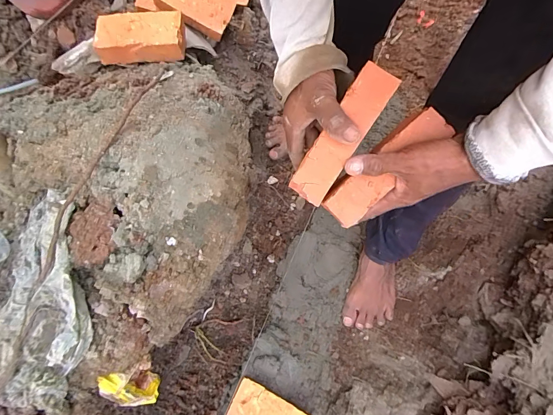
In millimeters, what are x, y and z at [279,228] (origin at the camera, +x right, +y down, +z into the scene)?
(7, 50, 806)

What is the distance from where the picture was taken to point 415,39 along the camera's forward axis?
1.206m

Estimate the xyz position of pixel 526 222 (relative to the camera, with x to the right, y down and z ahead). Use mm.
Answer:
(465, 29, 654)

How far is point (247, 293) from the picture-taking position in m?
0.736

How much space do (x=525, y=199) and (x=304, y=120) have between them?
0.542m

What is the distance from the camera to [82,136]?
39.4cm

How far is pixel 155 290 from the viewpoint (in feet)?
1.304

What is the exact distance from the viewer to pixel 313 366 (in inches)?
27.71

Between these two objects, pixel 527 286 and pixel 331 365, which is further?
pixel 331 365

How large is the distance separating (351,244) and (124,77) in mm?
608

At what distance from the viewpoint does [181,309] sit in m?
0.424

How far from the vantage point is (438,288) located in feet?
2.274

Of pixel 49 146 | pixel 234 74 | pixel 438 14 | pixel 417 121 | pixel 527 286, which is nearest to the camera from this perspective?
pixel 417 121

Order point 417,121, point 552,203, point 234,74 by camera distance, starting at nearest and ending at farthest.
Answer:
point 417,121, point 552,203, point 234,74

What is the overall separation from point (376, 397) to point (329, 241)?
34.1cm

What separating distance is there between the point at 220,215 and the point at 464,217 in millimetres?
571

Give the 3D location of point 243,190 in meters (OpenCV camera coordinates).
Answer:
(-0.045, -0.023, 0.445)

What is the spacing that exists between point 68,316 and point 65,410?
5.23 inches

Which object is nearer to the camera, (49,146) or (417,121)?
(417,121)

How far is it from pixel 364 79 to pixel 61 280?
39.6 cm

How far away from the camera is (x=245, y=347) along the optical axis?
0.716 m

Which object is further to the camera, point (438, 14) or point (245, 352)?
point (438, 14)

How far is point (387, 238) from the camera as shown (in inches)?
26.69
